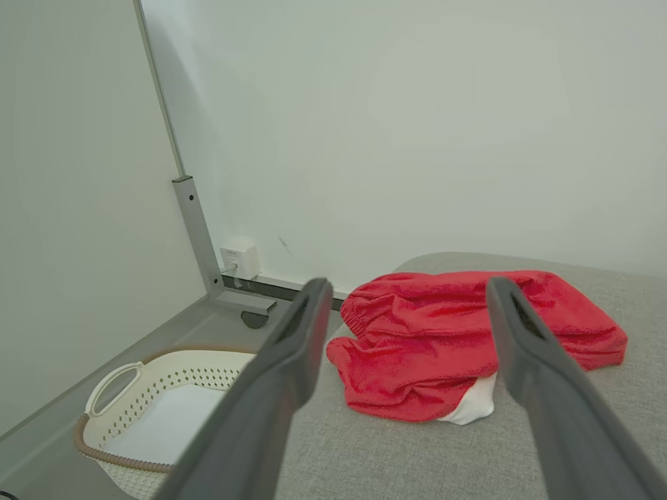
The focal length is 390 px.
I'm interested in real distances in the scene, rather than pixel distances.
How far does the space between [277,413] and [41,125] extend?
0.776m

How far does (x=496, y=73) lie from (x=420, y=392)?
54.9 centimetres

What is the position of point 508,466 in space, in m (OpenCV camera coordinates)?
(0.105, 0.132, 0.228)

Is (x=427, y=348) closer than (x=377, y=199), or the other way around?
(x=427, y=348)

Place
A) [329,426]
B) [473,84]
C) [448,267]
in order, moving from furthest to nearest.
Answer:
[473,84], [448,267], [329,426]

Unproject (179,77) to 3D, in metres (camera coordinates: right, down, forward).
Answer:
(-0.355, -0.401, 0.951)

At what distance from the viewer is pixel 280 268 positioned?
1.048 metres

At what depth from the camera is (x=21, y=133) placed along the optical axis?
0.647 meters

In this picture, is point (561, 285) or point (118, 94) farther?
point (118, 94)

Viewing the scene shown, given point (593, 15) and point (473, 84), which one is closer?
point (593, 15)

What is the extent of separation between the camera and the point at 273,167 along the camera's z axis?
91.8 centimetres

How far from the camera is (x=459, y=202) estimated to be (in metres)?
0.723

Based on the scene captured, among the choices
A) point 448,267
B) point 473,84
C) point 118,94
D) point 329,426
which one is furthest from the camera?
point 118,94

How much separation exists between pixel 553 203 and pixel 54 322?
2.866 ft

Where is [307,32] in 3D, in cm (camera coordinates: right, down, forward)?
(-5.1, -41.4, 74.1)

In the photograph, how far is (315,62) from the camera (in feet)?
2.487

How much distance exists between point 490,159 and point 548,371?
0.664 m

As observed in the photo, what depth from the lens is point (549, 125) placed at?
58.6 cm

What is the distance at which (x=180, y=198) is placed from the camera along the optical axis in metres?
0.899

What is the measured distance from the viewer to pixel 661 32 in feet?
1.508

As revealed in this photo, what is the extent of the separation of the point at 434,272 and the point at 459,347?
7.96 inches

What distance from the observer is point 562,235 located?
648mm

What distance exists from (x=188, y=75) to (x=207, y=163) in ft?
0.678
